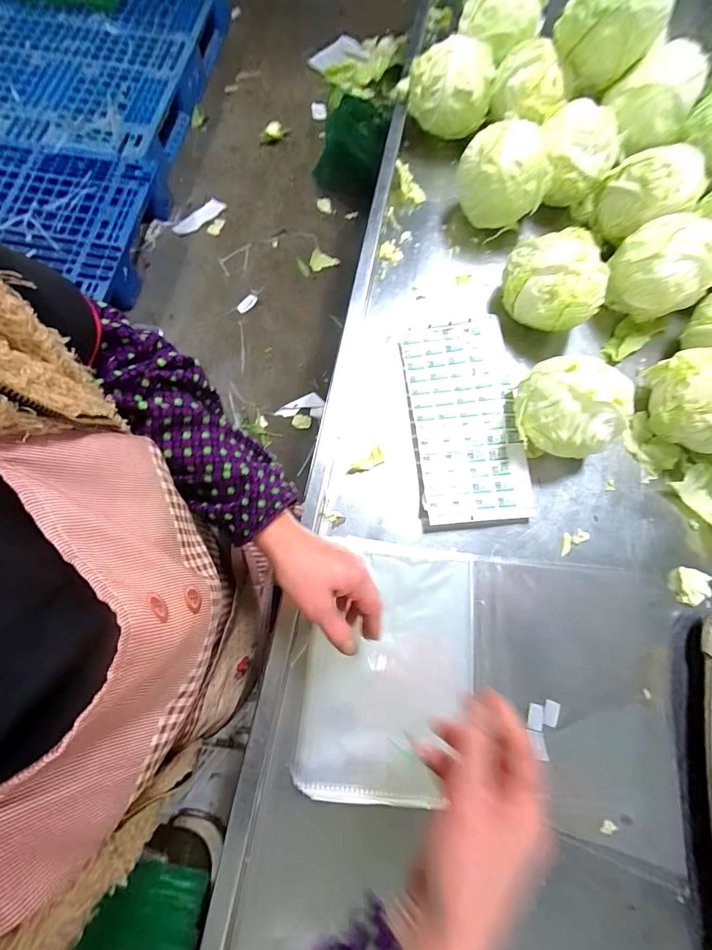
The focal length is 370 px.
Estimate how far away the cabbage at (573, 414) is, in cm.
43.8
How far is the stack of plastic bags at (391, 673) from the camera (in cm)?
41.5
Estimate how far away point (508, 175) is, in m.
0.49
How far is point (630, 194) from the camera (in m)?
0.49
